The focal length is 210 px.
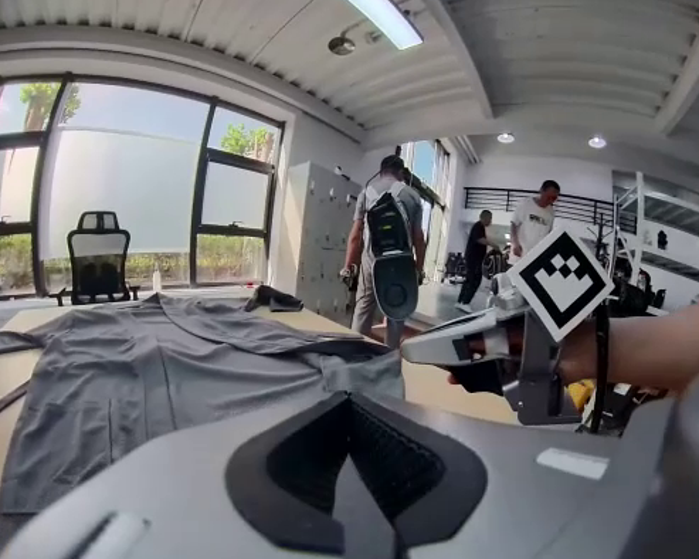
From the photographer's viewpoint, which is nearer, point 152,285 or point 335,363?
point 335,363

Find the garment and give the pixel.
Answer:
[148,371]

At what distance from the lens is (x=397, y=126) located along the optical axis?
8.618 ft

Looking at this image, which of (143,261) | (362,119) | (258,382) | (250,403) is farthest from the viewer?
(362,119)

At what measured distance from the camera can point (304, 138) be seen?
7.913 feet

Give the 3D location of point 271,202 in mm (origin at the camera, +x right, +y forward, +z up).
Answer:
(-985, 2556, 993)

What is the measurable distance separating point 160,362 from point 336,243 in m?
2.344

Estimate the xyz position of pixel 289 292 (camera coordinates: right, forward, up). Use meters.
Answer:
(-0.664, 2.325, -0.148)

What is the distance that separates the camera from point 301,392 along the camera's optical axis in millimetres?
318

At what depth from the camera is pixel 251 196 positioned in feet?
7.913

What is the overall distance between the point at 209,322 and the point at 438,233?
20.817 ft

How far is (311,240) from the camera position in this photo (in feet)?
7.414

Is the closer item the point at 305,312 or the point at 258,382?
the point at 258,382

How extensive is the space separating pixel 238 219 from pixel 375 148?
2.282 m

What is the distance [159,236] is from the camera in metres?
1.748

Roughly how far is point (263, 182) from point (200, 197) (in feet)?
2.645

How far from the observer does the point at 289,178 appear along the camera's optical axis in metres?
2.280

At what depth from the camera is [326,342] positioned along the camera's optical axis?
0.439m
